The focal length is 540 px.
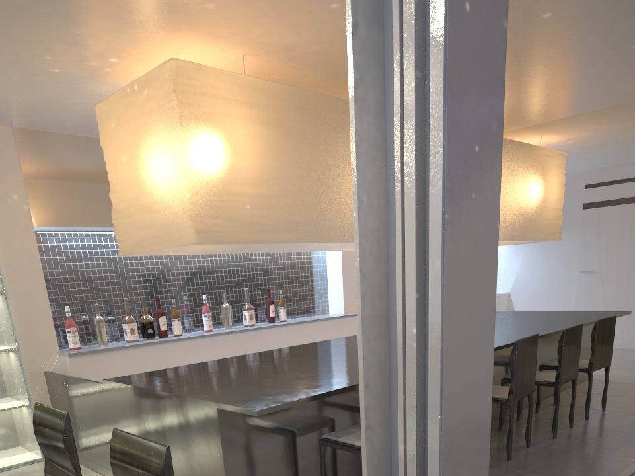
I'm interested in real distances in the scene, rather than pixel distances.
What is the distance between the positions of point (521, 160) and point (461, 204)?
216 centimetres

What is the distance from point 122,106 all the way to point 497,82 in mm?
1167

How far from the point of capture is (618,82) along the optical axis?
7.44 ft

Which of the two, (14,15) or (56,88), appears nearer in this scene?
(14,15)

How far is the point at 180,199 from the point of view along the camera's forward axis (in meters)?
1.55

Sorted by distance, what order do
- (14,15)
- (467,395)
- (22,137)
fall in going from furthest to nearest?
(22,137), (14,15), (467,395)

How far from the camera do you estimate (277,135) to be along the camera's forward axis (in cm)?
177

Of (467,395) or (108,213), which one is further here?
(108,213)

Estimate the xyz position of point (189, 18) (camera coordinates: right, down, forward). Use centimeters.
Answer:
(-29, -46, 153)

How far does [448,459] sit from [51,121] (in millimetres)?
1973

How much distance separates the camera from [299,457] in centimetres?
146

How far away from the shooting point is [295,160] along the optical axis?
5.94 ft

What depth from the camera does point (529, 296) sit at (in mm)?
4582

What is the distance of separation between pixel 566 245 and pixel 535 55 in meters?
2.83

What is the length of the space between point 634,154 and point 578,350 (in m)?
2.06

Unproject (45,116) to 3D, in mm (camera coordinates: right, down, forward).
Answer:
(-929, -383, 2150)

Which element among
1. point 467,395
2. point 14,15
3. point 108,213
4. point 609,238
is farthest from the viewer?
point 609,238

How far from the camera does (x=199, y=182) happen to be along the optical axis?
1559 mm

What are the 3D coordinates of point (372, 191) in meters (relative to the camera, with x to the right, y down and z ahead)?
(0.08, -0.06, 0.91)

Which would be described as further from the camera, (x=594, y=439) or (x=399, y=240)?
(x=594, y=439)

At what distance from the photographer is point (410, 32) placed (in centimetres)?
83

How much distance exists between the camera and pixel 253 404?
124cm

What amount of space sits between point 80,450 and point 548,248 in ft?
12.4
